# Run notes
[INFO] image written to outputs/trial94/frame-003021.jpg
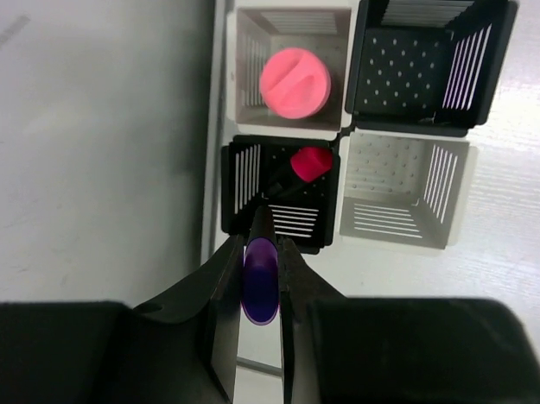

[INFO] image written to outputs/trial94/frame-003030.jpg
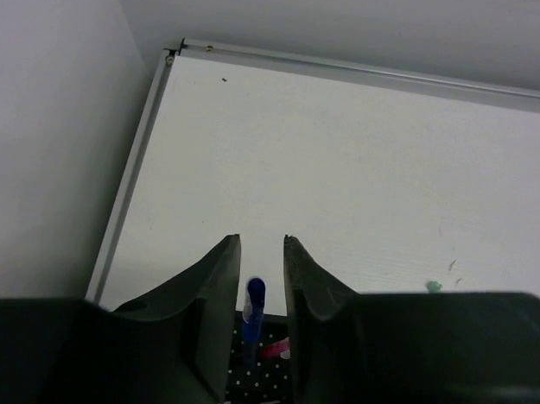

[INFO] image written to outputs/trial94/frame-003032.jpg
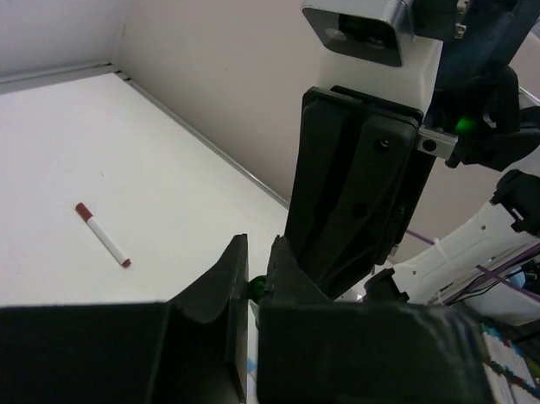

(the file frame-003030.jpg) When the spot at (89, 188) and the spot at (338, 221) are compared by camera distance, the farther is the spot at (89, 188).
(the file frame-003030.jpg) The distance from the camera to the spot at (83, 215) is 17.2 in.
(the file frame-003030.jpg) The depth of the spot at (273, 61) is 17.9 in.
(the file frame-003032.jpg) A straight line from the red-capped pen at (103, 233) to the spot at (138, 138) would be 10.5 in long.
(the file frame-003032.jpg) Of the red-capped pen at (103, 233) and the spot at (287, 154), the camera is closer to the red-capped pen at (103, 233).
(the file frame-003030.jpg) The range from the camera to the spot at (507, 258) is 14.1 in.
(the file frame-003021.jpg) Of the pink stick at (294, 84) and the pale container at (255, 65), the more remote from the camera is the pale container.
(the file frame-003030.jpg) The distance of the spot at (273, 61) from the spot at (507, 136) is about 12.2 in.
